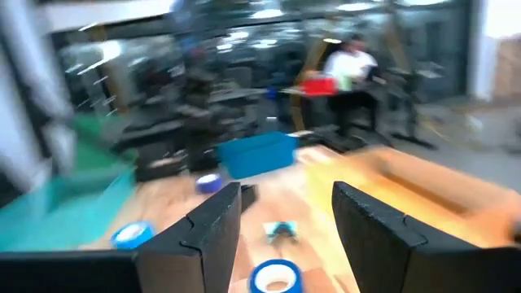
- From the wrist camera's view, which side of the stapler faces toward the gripper: right or left?
- Right
- Under the rule 'ignore the stapler unless it is the nearer of it and the blue roll to the lens', is the stapler ignored?
- Yes
- Trimming the image upward from its lower edge, which of the blue roll or the stapler is the first to be trimmed off?
- The blue roll
